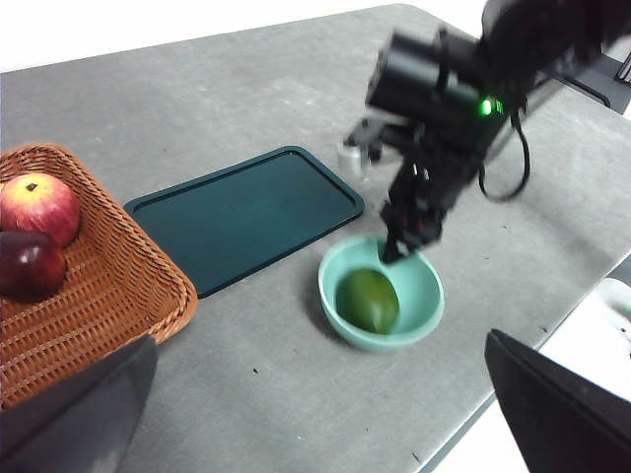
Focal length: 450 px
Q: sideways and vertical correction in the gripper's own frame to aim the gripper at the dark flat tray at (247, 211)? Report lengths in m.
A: Left 0.094 m / down 0.093 m.
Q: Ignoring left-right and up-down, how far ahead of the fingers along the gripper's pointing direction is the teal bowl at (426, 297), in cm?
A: About 29.5 cm.
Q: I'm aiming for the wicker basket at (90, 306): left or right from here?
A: Left.
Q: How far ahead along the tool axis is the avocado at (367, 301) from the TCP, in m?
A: About 0.280 m.
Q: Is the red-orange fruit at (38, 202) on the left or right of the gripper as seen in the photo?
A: Left.
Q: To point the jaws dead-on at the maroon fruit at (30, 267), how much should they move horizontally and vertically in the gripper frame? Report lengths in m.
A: Left 0.253 m / down 0.090 m.
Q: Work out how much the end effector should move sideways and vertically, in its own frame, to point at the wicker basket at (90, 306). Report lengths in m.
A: Left 0.220 m / down 0.139 m.
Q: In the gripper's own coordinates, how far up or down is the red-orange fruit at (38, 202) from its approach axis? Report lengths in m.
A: Down 0.045 m.
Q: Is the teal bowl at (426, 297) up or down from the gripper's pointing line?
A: Down.
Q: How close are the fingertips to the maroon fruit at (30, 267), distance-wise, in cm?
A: About 36.7 cm.
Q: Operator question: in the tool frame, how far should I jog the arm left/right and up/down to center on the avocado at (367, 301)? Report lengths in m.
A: Right 0.042 m / down 0.139 m.
